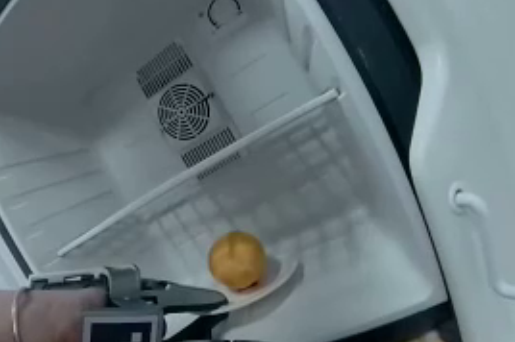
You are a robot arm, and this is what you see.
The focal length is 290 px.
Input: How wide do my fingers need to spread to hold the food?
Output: 7.1 centimetres
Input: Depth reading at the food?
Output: 34.8 centimetres
